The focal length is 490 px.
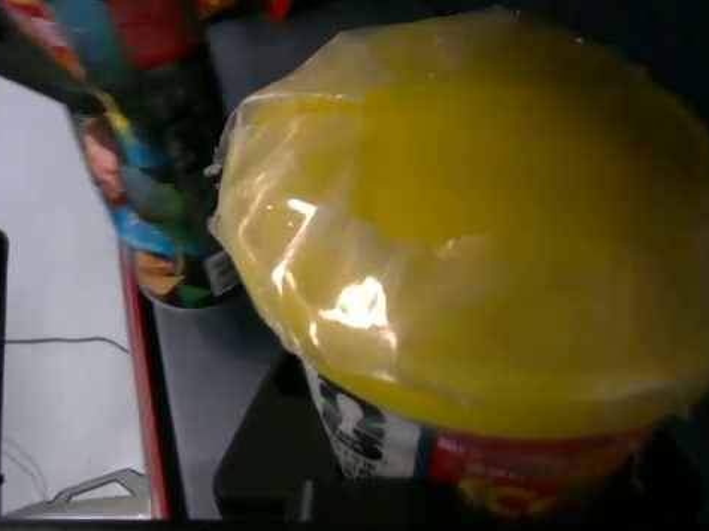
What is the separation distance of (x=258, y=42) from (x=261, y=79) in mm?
65

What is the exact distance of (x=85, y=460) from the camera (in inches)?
44.96

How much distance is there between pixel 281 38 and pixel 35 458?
1134 millimetres

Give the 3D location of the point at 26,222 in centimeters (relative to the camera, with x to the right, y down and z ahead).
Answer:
(-96.6, -12.6, 150.0)

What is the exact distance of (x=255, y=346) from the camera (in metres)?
0.302

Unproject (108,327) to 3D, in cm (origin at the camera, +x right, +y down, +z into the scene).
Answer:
(-62.9, 15.9, 129.3)

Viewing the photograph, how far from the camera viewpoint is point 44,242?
145.4 centimetres

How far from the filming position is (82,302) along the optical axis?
1.337 m

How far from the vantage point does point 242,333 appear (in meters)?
0.307

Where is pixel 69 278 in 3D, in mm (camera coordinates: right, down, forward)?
(-775, 35, 1381)

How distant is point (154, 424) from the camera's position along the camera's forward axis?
0.285m

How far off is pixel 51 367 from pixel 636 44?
1.419m

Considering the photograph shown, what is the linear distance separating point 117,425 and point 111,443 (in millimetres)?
41

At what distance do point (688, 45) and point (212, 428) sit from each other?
1.065ft

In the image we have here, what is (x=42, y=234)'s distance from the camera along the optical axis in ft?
4.829

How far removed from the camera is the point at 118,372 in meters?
1.259

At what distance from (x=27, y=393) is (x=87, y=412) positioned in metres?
0.169

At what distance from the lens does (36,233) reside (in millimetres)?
1476
